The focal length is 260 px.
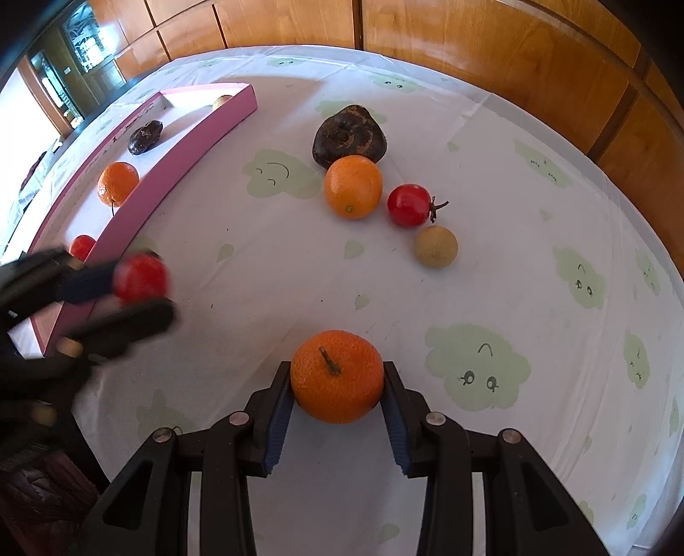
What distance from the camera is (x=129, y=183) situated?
152mm

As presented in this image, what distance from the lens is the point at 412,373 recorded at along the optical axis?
122 millimetres

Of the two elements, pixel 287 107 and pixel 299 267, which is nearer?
pixel 299 267

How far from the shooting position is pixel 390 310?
0.437ft

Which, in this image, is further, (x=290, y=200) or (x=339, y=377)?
(x=290, y=200)

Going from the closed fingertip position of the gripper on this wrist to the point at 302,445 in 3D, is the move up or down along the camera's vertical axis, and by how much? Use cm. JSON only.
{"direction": "down", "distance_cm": 3.4}

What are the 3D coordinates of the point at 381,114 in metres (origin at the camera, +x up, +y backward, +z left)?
(0.163, -0.190, -0.040)

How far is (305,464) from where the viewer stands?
0.355ft

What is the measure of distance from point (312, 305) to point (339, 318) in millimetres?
16

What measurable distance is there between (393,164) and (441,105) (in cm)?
12.1

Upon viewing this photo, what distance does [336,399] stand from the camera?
0.089m

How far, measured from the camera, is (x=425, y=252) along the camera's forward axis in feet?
0.425

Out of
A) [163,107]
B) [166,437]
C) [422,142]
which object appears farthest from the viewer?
[163,107]

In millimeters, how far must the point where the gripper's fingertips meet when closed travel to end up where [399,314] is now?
42

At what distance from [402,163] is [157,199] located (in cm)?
19.1

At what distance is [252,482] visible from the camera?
0.342 ft

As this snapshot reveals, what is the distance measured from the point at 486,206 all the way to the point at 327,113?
157mm

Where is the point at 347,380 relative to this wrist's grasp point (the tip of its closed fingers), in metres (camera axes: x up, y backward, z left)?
(0.007, 0.039, -0.003)

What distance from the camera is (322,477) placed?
106 millimetres

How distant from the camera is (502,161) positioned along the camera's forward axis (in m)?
0.168

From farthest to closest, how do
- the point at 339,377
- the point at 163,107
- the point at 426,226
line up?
the point at 163,107
the point at 426,226
the point at 339,377

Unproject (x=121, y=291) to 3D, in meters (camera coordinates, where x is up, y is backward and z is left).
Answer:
(0.003, -0.091, 0.099)

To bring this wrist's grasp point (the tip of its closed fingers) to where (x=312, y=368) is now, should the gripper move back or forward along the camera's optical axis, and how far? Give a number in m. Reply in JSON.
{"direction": "back", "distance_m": 0.036}

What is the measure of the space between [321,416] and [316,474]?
0.135 feet

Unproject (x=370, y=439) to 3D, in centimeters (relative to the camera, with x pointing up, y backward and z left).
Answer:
(-6.8, -11.2, -1.6)

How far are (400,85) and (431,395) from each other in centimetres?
29.5

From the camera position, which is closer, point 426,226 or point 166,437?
point 166,437
